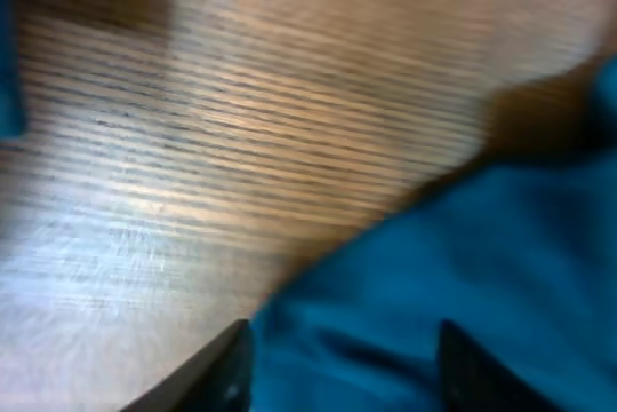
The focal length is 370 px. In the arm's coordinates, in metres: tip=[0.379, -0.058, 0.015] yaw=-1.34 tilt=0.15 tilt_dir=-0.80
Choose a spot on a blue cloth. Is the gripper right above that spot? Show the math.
Blue cloth: at (554, 255)
Spot straight below the gripper: (334, 282)
Error right in the image ~ 0.074 m
Error up in the image ~ 0.006 m
Image right, in the arm's axes = (cos(yaw), sin(yaw)) = (cos(-1.34), sin(-1.34)) = (0.229, -0.973)
Image up, in the arm's axes = (-sin(yaw), cos(yaw)) = (0.973, 0.229)
Move = error right * image right + error up * image up = 0.074 * (0.229, -0.973) + 0.006 * (0.973, 0.229) = (0.023, -0.071) m
New position = tip + move = (0.379, -0.058) + (0.023, -0.071) = (0.402, -0.129) m
Distance to move = sqrt(0.023**2 + (-0.071)**2) = 0.075 m
Lined up (within 0.02 m)? 0.075 >= 0.02, so no
